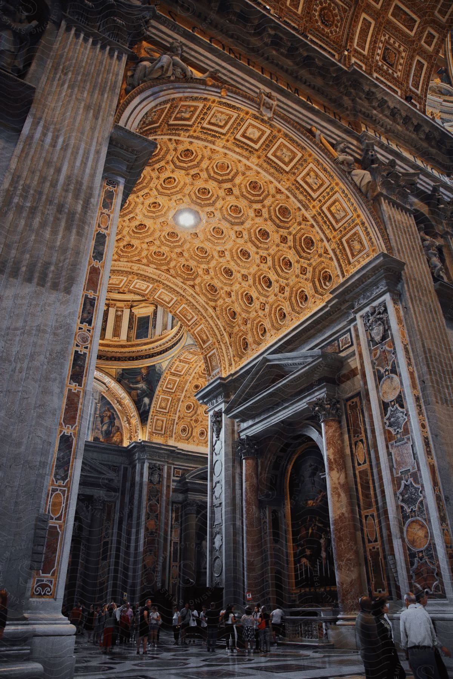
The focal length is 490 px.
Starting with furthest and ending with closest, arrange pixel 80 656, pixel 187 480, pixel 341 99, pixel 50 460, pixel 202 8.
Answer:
pixel 187 480 → pixel 341 99 → pixel 202 8 → pixel 80 656 → pixel 50 460

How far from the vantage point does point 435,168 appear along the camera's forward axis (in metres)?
13.2

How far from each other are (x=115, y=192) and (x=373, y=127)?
7801 mm

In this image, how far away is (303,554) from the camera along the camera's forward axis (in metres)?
10.7

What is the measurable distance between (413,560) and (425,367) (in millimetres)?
3090

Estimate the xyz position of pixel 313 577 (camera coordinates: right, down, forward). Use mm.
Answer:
(1806, 4918, 10172)

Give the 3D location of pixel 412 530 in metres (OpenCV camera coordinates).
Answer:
(2.82, 2.90, 7.48)

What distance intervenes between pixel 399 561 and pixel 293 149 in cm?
809

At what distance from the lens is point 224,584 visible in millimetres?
11359

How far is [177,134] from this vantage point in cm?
996

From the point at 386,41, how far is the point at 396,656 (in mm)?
13325

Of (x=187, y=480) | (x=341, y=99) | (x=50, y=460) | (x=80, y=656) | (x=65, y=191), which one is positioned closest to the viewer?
(x=50, y=460)

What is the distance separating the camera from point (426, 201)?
12.0 metres

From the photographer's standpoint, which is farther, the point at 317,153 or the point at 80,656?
the point at 317,153

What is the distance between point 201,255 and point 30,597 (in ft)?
33.5

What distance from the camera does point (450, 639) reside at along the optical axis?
6418 mm

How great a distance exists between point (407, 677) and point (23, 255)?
6.00m

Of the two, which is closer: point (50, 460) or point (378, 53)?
point (50, 460)

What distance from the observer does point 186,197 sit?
11.8m

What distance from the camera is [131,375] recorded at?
18938mm

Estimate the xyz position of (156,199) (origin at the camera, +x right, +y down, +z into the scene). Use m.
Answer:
(-1.66, -3.35, 11.75)

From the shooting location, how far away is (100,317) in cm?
596

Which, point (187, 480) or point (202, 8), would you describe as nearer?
point (202, 8)
